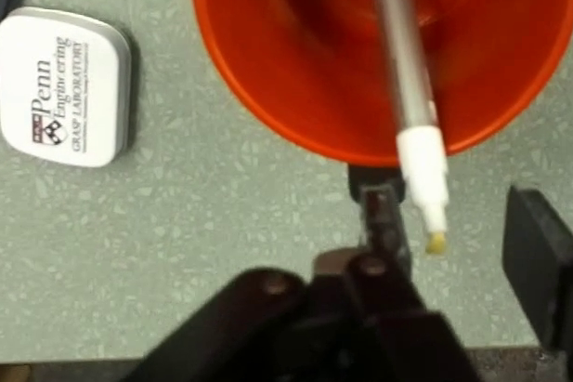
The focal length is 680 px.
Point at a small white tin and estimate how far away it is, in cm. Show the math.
Position in the image: (63, 86)
Endpoints: (60, 163), (66, 12)
Size in the image = √((66 - 60)² + (163 - 12)²) = 151 px
Actual size ≈ 6.1 cm
Depth = focal length · actual size / size in the image = 680 · 6.1 / 151 = 27.5 cm
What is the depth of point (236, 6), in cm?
17.7
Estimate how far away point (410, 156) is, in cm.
16.1
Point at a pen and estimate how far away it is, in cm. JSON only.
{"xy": [400, 36], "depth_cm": 17.3}
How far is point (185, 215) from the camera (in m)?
0.295
